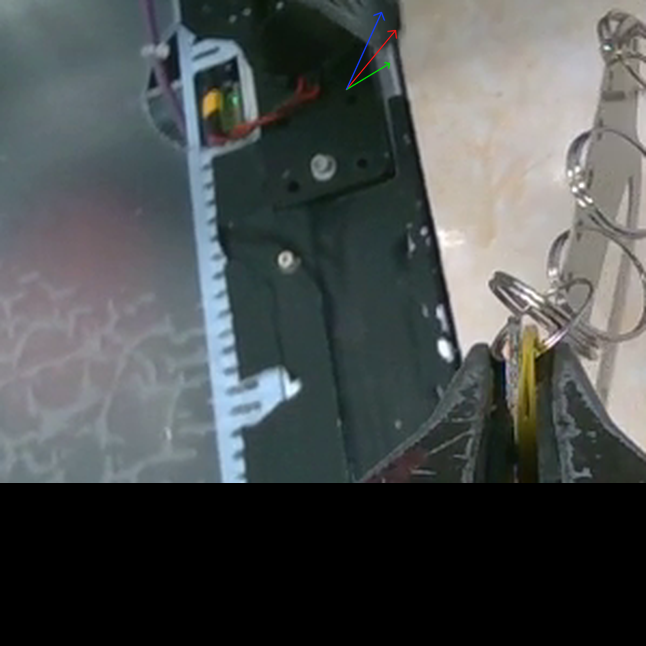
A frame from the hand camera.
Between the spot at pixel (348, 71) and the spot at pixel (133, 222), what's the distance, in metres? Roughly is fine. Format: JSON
{"estimate_m": 0.15}
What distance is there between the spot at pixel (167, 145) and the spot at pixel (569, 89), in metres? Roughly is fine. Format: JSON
{"estimate_m": 0.23}
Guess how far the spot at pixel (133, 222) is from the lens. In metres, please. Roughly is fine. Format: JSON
{"estimate_m": 0.56}
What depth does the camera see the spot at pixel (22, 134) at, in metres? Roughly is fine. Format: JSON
{"estimate_m": 0.62}
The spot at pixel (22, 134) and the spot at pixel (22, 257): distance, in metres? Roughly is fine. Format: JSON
{"estimate_m": 0.08}
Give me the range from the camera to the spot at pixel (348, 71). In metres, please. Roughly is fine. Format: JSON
{"estimate_m": 0.52}
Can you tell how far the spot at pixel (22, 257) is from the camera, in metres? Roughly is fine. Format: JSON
{"estimate_m": 0.59}
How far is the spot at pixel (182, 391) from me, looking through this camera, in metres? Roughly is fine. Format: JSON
{"estimate_m": 0.51}
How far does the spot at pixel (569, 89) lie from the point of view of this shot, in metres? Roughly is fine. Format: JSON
{"estimate_m": 0.47}
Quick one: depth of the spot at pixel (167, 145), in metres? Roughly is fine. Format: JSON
{"estimate_m": 0.57}
